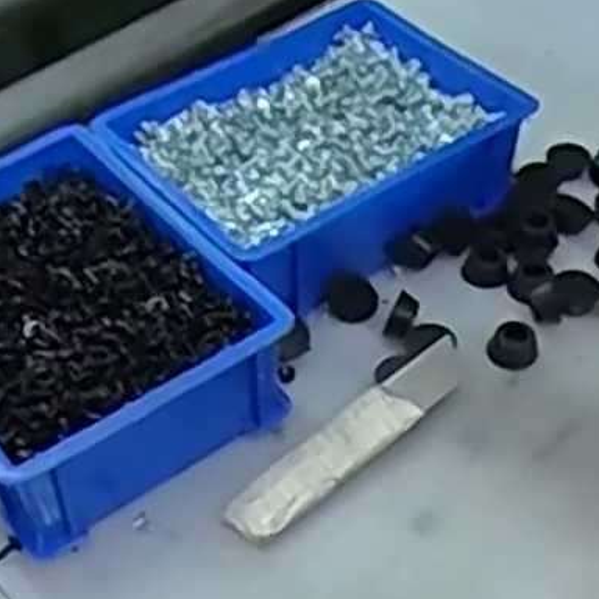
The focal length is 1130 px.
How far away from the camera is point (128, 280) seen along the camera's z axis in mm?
538

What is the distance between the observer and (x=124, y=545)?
1.614ft

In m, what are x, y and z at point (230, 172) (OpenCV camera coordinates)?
(-0.037, -0.068, 0.614)

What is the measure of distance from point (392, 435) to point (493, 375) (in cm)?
6.4

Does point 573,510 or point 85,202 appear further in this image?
point 85,202

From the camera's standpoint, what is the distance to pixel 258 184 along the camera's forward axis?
0.60 meters

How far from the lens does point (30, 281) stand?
1.770 feet

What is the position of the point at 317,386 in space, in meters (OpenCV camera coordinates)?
(0.009, 0.042, 0.551)

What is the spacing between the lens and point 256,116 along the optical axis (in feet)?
2.11

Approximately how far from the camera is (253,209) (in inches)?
22.87

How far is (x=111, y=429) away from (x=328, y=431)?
10.7 cm

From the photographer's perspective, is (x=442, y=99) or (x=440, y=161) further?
(x=442, y=99)

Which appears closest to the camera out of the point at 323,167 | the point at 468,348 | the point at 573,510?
the point at 573,510

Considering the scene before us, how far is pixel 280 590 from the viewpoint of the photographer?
0.47m

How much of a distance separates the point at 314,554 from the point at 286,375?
4.07 inches

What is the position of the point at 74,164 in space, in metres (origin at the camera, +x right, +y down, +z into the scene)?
(-0.119, -0.071, 0.602)

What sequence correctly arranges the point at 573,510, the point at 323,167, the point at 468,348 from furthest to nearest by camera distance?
the point at 323,167, the point at 468,348, the point at 573,510

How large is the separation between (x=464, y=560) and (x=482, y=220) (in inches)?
8.46

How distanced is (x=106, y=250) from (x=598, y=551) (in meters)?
0.27

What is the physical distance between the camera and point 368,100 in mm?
653

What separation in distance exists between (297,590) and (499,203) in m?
0.27

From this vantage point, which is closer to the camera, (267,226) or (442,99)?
(267,226)

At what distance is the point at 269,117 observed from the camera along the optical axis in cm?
64.6
